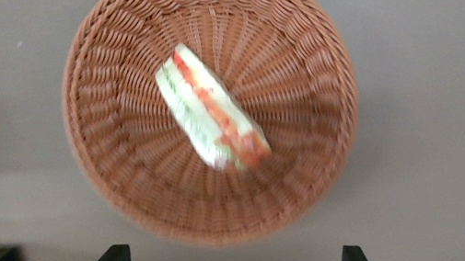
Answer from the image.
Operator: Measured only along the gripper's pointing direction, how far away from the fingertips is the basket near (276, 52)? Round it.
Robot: ~10 inches
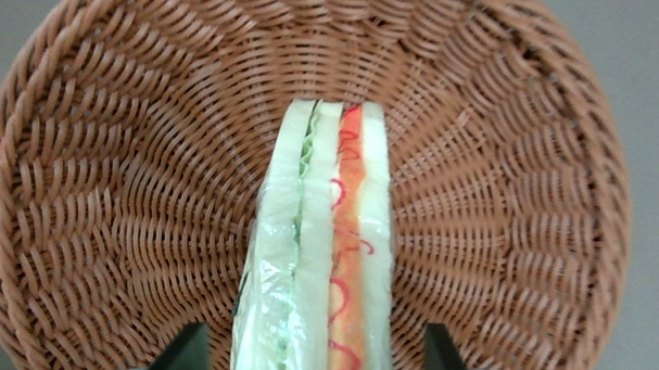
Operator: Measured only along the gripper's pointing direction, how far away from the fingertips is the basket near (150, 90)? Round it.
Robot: ~3 inches
